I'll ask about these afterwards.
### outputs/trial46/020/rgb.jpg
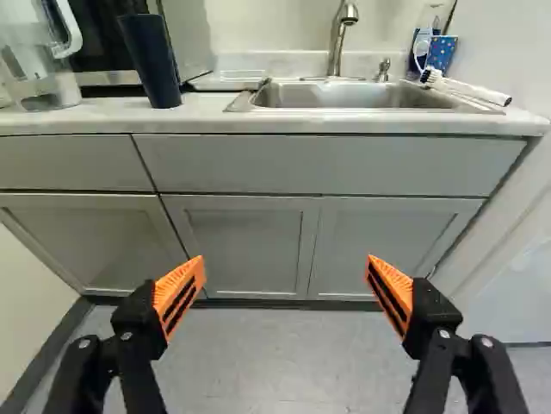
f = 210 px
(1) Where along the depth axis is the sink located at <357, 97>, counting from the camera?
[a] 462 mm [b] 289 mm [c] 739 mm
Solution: c
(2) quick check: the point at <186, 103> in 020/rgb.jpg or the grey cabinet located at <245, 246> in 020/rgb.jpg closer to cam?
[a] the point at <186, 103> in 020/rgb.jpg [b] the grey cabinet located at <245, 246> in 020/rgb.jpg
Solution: a
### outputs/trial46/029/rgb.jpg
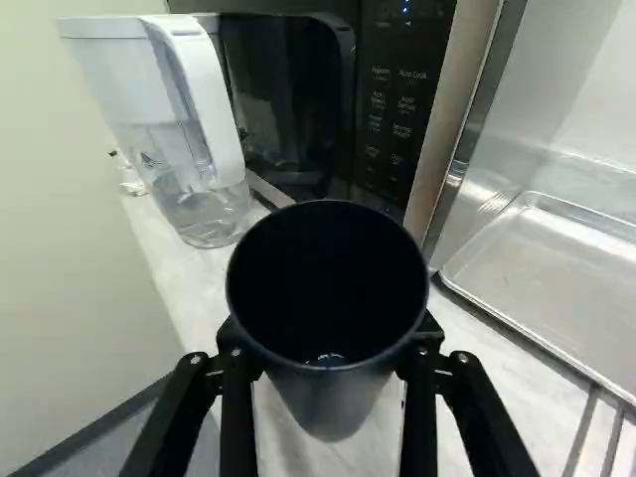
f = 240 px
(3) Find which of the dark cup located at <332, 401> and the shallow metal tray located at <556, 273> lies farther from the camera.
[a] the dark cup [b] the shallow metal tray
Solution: b
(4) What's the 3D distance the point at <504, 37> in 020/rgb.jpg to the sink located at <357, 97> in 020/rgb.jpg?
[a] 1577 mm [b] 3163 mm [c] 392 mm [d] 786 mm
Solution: c
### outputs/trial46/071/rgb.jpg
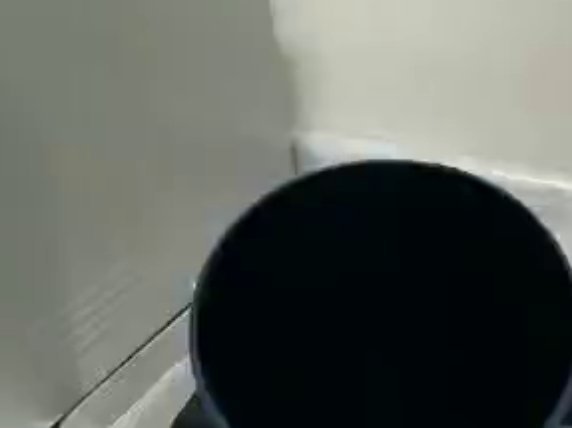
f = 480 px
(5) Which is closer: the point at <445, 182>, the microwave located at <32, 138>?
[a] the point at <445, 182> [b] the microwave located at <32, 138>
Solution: a
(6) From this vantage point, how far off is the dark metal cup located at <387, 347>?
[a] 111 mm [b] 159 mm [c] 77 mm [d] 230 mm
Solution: b
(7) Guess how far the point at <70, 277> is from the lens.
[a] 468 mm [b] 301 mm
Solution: b
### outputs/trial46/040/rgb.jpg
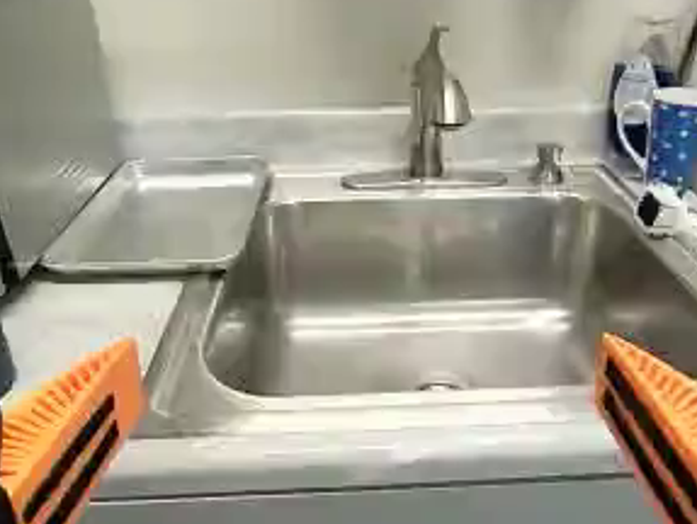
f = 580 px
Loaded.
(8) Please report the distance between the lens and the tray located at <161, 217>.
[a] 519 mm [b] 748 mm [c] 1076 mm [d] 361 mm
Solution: b
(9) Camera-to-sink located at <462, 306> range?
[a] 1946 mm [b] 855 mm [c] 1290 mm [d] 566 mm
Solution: b
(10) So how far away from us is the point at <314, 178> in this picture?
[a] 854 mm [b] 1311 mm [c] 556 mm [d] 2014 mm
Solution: a
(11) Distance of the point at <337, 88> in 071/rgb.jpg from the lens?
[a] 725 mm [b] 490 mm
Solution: b
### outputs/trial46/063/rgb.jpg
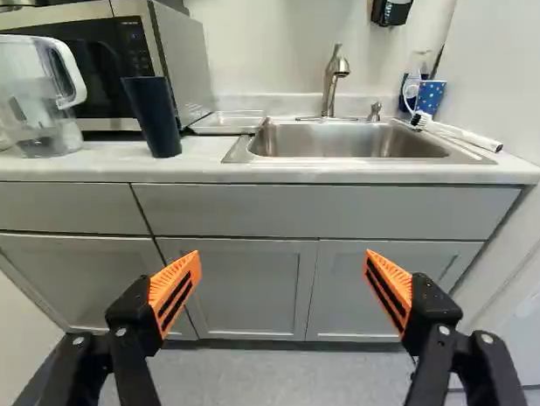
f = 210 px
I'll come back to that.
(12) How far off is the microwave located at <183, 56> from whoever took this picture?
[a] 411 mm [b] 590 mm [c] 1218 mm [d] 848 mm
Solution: b
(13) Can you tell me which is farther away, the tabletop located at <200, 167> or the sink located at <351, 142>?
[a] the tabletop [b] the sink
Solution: b
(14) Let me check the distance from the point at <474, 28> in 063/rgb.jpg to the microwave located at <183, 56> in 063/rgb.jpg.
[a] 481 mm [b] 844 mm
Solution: b
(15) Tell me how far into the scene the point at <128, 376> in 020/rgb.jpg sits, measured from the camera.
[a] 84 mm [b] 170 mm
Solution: a
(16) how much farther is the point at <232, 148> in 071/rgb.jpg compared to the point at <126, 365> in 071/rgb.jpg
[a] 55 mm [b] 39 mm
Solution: a
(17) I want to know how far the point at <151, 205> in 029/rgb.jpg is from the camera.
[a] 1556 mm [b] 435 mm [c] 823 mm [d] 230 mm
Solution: b
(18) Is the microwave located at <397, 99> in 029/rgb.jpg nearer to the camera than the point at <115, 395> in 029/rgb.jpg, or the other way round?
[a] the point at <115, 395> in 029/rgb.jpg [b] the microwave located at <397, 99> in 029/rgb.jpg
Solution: b
